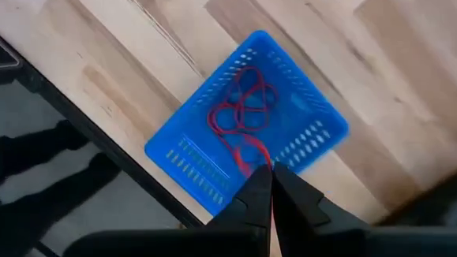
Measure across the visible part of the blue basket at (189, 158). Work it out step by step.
Actual size ≈ 15.2 cm
Opposite edges: (189, 193), (306, 77)
Size in the image = √((306 - 189)² + (193 - 77)²) = 165 px
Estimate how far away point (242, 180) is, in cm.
30.0
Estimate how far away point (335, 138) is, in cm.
21.8
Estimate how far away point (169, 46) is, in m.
0.264
